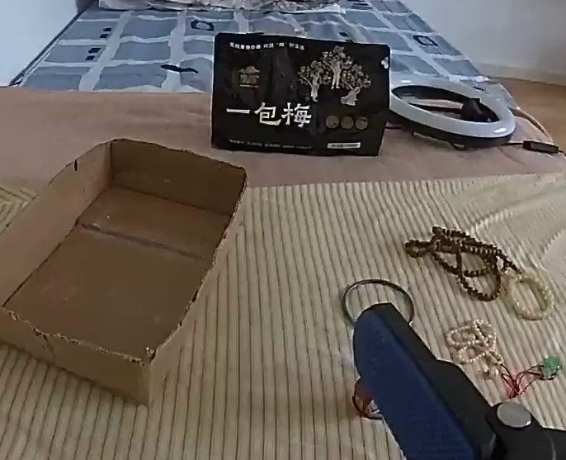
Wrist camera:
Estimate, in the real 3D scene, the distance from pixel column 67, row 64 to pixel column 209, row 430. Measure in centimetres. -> Straight line: 81.4 cm.
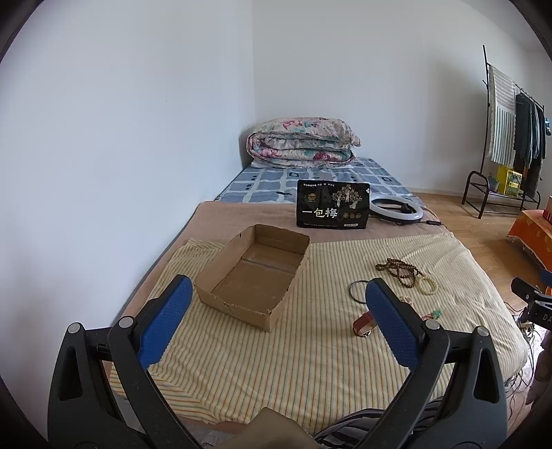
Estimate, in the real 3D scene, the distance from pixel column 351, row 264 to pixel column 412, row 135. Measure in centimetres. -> Straight line: 174.7 cm.
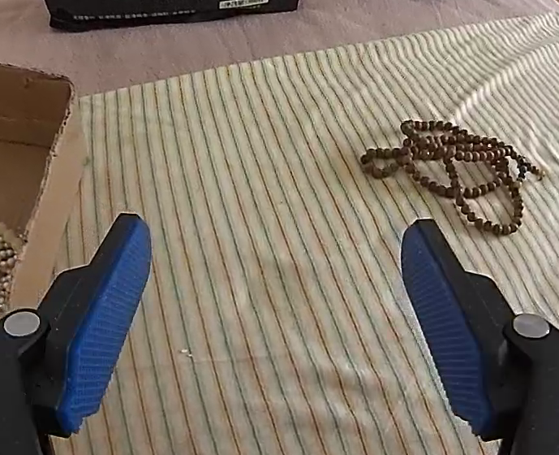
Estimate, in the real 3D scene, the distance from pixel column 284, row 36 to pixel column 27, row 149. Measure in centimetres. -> Straight line: 23.5 cm.
